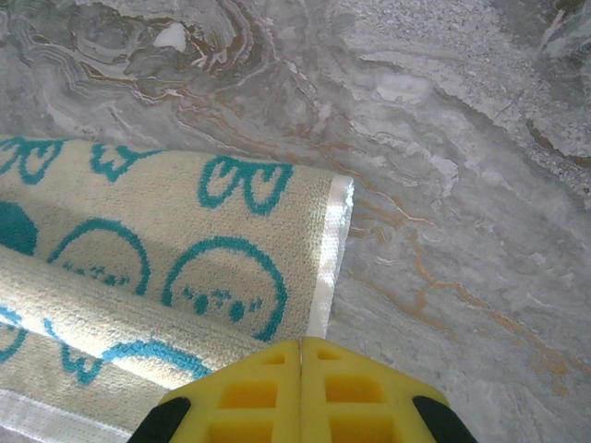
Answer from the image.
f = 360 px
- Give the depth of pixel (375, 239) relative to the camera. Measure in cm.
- 15.2 centimeters
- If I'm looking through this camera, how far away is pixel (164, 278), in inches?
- 5.7 inches
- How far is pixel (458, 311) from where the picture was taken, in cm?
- 13.9 centimeters
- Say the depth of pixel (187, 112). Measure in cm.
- 18.9 centimeters
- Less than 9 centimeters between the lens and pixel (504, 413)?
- No
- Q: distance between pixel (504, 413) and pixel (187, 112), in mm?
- 192 millimeters
